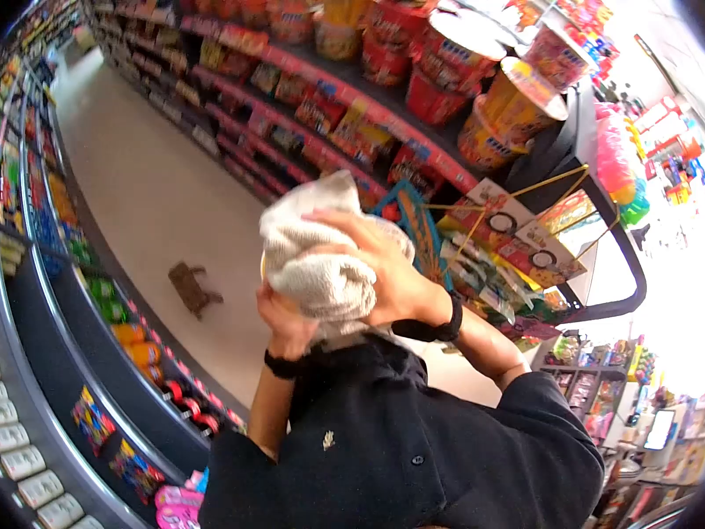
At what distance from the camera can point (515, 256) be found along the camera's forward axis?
0.518m

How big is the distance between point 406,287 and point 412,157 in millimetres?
479

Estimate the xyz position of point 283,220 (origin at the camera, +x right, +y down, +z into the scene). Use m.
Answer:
(-0.070, -0.044, 0.265)

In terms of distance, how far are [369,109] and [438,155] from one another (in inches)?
6.81

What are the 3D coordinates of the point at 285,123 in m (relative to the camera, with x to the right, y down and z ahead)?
(-0.208, -0.437, 0.740)

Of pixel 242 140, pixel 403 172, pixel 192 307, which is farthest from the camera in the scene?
pixel 192 307

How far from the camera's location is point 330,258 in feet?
0.748

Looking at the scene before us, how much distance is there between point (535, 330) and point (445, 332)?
1.752 ft

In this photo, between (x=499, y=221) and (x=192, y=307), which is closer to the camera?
(x=499, y=221)

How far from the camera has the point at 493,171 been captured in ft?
1.566

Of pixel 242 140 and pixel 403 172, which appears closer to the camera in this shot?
pixel 403 172

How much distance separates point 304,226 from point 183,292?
4.255ft

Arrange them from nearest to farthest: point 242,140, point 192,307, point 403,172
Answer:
point 403,172 → point 242,140 → point 192,307

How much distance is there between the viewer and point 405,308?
29.5 centimetres

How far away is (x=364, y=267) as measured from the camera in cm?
24.0

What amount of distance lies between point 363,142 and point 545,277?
568 millimetres

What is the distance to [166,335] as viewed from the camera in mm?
1211

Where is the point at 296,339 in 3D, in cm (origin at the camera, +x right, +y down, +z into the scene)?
(-8.4, 11.2, 38.9)

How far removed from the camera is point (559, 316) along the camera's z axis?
1.863 feet

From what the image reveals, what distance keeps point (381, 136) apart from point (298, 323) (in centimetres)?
51.8

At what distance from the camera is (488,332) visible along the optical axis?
34.8 cm

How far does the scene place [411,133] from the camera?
0.494 m
